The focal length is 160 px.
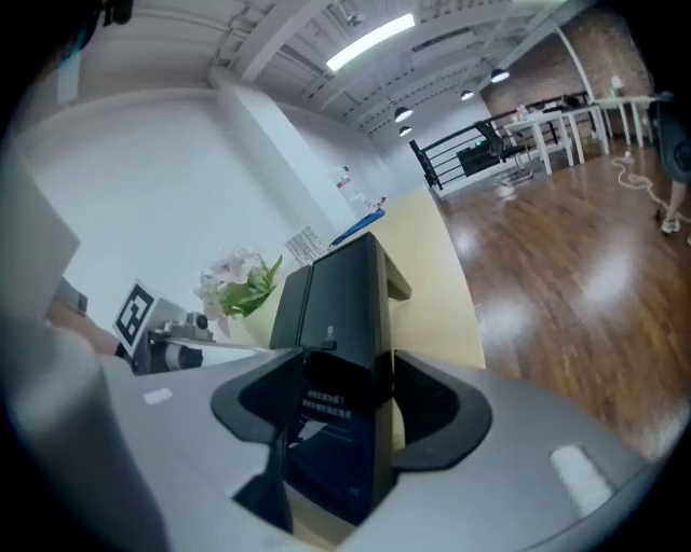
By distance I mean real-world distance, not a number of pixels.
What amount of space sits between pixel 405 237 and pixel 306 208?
1155mm

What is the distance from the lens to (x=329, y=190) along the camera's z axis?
1.45 meters

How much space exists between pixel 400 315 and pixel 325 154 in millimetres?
2653

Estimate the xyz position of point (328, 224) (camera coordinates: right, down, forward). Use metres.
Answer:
(-0.173, -0.389, 1.323)

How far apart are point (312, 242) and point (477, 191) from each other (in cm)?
295.0

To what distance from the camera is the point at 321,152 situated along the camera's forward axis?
202.0cm

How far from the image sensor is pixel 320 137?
2165 mm

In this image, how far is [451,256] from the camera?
209 mm

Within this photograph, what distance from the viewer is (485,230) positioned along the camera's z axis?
1.30 meters

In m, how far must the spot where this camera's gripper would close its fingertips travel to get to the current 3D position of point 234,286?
0.20

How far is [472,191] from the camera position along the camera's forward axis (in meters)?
2.17

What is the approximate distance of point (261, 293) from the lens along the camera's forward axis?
0.25 m

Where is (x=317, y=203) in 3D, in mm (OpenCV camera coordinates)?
(-253, -548, 1239)

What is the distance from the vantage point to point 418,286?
0.674 feet

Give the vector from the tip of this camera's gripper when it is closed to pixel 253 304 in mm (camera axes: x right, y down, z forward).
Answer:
(-150, 1, 133)

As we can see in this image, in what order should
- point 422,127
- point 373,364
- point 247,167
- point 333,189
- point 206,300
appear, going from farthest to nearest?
point 422,127 > point 333,189 > point 247,167 > point 206,300 > point 373,364

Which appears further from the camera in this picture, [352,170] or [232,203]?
[352,170]

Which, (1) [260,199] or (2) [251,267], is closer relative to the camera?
(2) [251,267]

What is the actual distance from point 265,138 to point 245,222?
735mm

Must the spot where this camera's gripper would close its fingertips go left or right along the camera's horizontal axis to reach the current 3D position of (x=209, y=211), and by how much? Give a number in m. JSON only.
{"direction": "left", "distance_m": 0.846}

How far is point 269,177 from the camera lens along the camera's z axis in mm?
1191

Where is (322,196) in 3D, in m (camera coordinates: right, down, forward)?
(-0.234, -0.642, 1.317)

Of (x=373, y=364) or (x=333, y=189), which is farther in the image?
(x=333, y=189)

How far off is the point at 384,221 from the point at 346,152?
10.164ft

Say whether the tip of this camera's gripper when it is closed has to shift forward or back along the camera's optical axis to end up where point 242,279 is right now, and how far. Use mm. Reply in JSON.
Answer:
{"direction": "forward", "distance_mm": 116}

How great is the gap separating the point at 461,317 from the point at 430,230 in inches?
8.88

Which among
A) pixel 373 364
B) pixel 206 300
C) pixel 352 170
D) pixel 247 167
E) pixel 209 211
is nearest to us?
pixel 373 364
